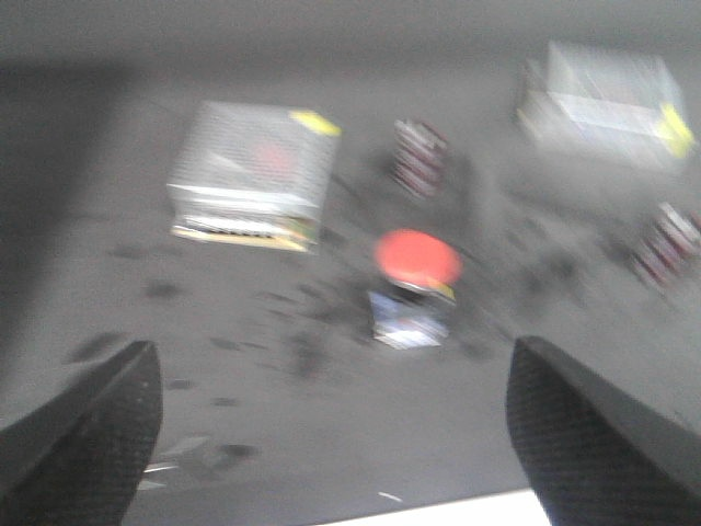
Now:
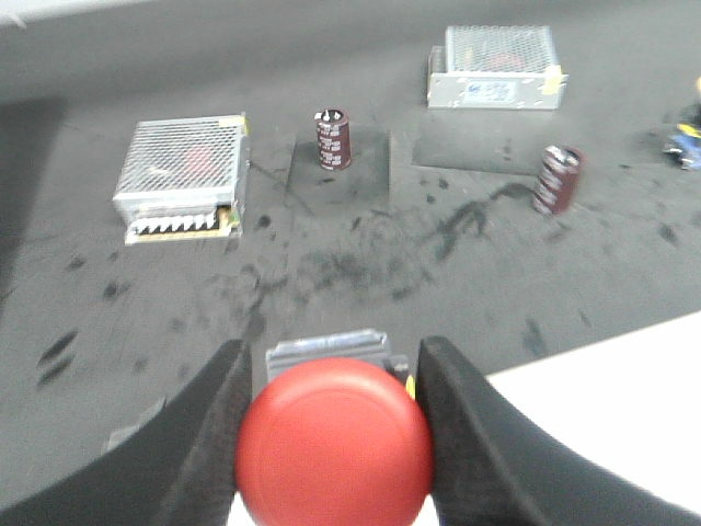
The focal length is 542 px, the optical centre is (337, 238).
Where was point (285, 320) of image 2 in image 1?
[343, 359]
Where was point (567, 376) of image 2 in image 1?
hidden
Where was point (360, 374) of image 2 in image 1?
moved
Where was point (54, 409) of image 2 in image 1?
hidden
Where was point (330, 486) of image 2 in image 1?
moved
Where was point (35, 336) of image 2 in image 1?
[73, 330]
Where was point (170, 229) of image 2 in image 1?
[230, 231]
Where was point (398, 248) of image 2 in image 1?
[476, 294]
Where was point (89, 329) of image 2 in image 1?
[131, 331]
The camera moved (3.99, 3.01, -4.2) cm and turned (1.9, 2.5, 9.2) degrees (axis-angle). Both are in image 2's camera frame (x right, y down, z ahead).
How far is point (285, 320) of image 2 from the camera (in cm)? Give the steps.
Match in image 1: (343, 359)
Lens distortion: small
With the camera's turn undone = (343, 359) rotated by (-1.9, -2.5, -9.2) degrees = (340, 377)
Shift in y = 377 − 320 = 57 px
Pixels from centre = 377 − 238 = 139 px
Depth = (focal length × move down − pixels from centre × move ahead) / shift = (542 × 3.01 − 139 × (-4.2)) / 57 = (1631.42 − (-583.8)) / 57 = 2215.22 / 57 = 38.9 cm
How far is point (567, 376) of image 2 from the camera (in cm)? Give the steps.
Match in image 1: hidden, so can't triangulate
Estimated depth ≈ 32.5 cm
